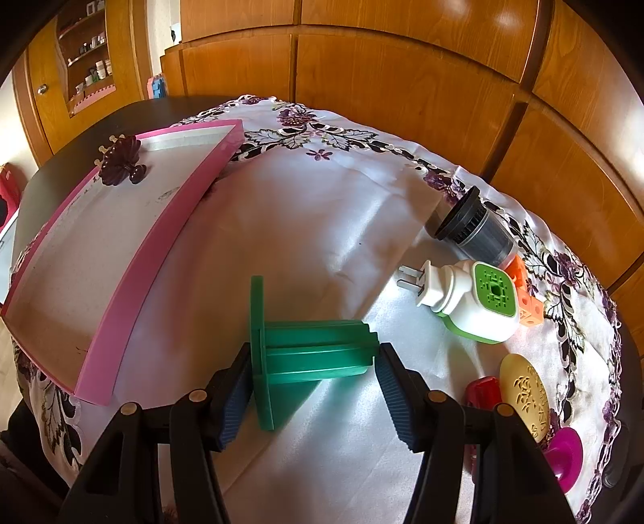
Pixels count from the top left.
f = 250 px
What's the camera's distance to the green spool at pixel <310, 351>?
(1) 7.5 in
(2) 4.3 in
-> 2
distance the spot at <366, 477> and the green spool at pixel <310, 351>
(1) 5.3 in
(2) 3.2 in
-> 2
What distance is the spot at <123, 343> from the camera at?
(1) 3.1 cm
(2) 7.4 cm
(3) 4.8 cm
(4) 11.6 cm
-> 4
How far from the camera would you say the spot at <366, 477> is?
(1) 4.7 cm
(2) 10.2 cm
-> 2
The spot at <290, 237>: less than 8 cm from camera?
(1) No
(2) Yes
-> 1
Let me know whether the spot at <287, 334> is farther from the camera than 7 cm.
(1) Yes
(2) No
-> 1
